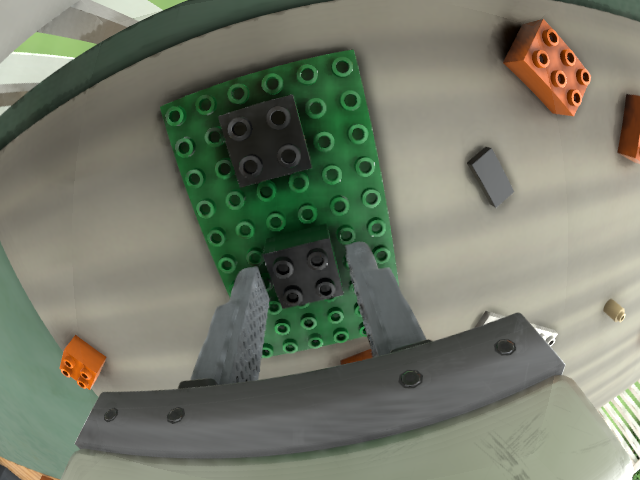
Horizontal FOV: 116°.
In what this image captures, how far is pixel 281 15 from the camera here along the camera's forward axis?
0.400 feet

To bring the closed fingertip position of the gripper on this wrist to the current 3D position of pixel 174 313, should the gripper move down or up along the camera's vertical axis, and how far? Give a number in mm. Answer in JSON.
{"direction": "down", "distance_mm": 31}

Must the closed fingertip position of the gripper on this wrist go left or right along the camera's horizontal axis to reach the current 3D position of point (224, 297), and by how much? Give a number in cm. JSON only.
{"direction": "left", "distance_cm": 5.0}

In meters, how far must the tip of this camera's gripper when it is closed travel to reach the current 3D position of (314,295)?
0.012

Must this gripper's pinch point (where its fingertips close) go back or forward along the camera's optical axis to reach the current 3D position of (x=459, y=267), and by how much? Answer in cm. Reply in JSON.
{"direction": "forward", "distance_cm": 3.0}

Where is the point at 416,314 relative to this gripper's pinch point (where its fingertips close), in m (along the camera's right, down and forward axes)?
(0.069, 0.032, 0.042)

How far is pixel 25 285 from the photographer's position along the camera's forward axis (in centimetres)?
16.9

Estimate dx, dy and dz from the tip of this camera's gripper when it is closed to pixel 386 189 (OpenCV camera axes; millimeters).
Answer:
(41, -42, 8)

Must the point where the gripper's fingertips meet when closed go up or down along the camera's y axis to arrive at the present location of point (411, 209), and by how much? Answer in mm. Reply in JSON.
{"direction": "up", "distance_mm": 33}

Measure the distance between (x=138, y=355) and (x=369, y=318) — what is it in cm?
19.2

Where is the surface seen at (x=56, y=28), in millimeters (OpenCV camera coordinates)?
(-179, -143, 125)

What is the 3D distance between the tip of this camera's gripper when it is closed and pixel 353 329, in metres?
0.059

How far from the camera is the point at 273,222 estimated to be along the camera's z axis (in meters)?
0.156

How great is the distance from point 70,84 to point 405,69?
7.58 inches

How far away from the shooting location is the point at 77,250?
0.162 metres

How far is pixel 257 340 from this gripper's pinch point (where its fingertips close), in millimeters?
44

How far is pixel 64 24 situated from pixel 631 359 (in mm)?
717

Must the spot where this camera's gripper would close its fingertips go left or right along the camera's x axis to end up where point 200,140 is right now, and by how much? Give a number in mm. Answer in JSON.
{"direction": "left", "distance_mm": 50}

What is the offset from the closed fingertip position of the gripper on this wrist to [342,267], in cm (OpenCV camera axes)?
(1.9, -0.1, 1.8)

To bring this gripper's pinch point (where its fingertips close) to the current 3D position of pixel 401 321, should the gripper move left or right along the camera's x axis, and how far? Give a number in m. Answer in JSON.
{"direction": "right", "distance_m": 0.031}
